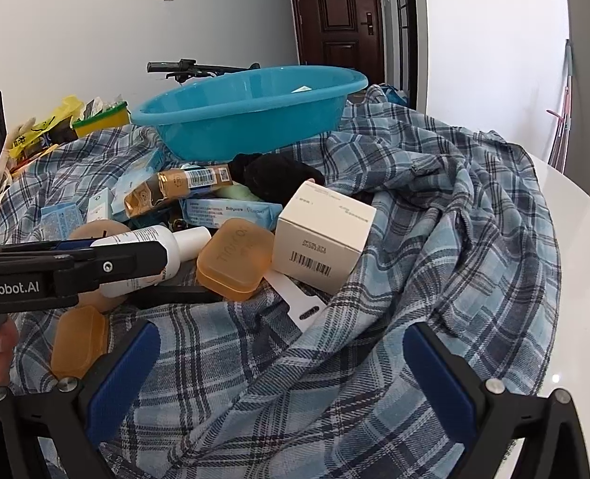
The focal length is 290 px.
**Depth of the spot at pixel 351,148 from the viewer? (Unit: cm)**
29.9

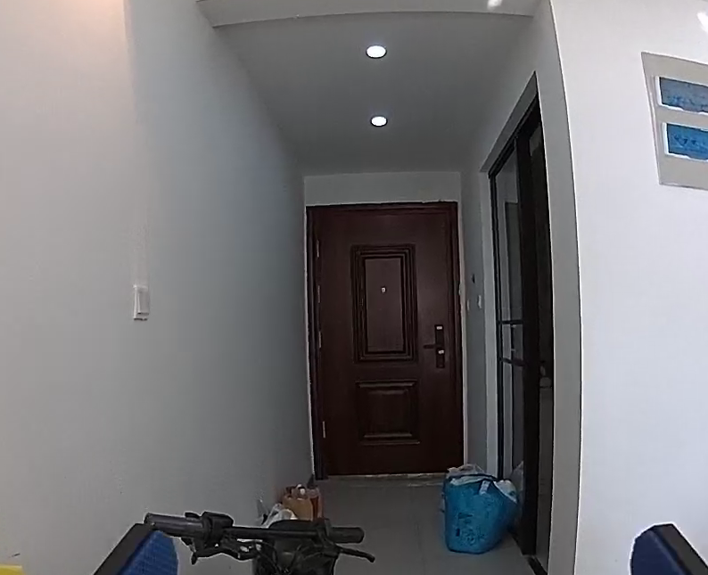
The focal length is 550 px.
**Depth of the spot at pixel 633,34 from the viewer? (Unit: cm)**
164.1

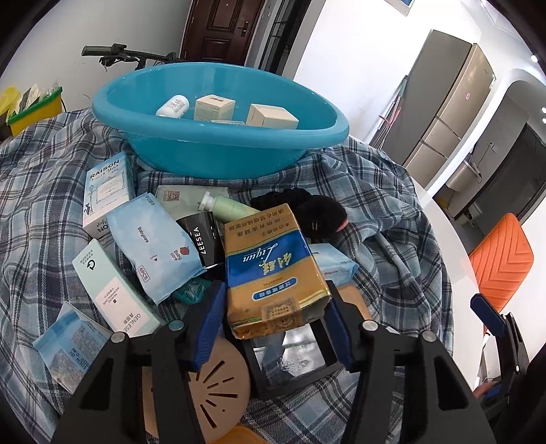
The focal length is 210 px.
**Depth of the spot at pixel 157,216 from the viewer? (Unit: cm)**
13.2

